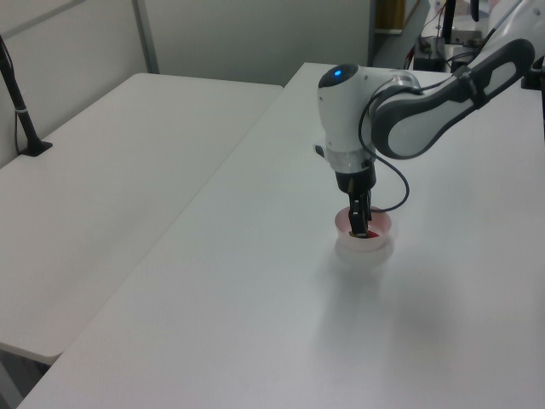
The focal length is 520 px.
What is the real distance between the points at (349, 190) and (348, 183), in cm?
1.6
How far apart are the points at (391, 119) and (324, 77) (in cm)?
15.1
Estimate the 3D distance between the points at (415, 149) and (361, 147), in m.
0.124
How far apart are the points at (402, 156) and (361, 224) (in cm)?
20.2
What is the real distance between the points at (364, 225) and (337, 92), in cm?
26.7
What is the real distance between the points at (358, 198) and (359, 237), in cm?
9.2
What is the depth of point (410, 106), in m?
0.777
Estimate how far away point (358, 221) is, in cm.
97.6
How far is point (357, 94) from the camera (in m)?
0.845
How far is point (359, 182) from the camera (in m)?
0.950
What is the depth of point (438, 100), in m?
0.767
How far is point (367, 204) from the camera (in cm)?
99.5
